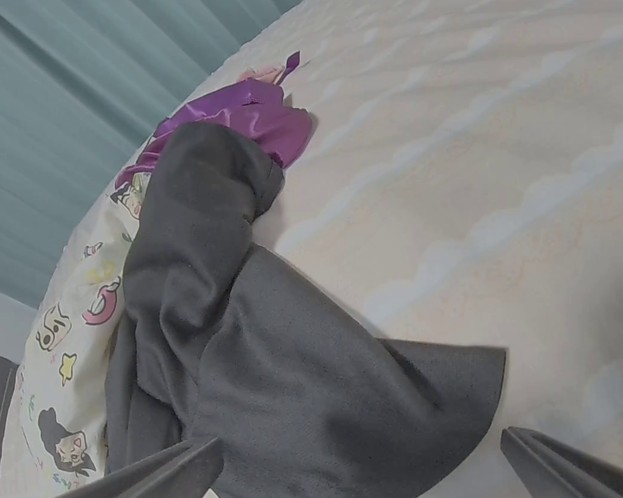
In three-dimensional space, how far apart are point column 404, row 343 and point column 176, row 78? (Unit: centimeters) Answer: Approximately 153.9 cm.
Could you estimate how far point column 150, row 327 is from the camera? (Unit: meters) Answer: Approximately 0.181 m.
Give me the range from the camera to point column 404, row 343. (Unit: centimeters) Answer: Approximately 11.4 cm.
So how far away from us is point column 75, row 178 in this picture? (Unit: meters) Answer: Approximately 1.436 m.
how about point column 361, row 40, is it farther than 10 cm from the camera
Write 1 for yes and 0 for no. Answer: 1
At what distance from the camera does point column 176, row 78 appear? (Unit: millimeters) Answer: Approximately 1261 mm.
